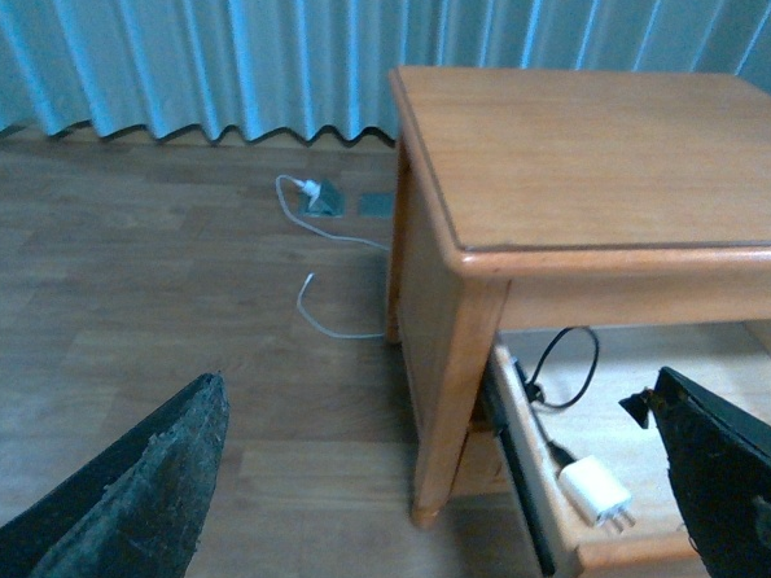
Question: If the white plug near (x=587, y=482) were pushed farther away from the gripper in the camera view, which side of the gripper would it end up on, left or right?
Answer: Right.

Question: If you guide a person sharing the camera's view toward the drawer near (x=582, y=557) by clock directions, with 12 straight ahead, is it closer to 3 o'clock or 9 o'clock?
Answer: 3 o'clock.

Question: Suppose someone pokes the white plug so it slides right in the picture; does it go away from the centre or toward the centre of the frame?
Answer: Away from the centre.

